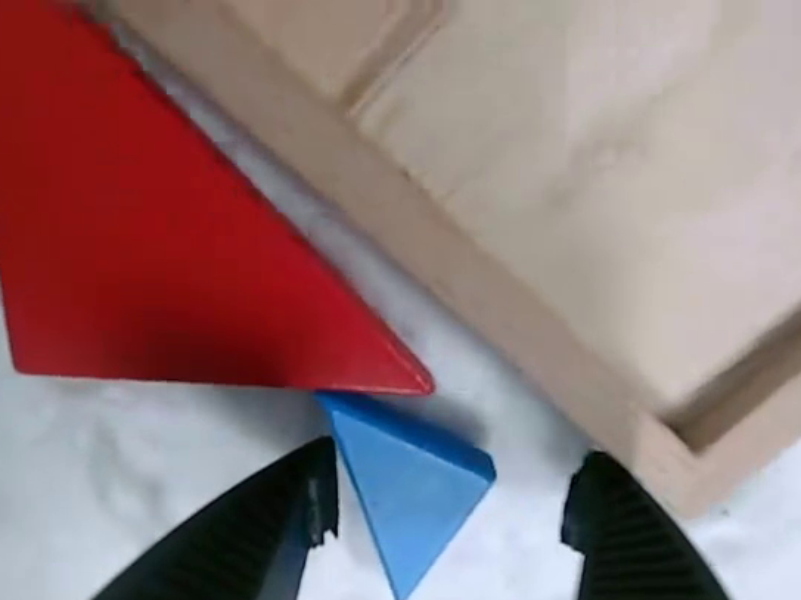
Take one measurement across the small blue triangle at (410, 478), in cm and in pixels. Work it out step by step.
Physical size ≈ 2.4 cm
Endpoints: (358, 499), (483, 450)
Size in the image = √((483 - 358)² + (499 - 450)²) = 134 px
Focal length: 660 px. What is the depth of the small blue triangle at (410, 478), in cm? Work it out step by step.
Depth = focal length · physical size / size in the image = 660 · 2.4 / 134 = 11.8 cm
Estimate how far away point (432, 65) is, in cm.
9.5
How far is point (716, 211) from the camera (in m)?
0.104
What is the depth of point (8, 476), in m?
0.123
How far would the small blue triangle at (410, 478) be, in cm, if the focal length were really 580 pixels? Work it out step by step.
Depth = focal length · physical size / size in the image = 580 · 2.4 / 134 = 10.4 cm
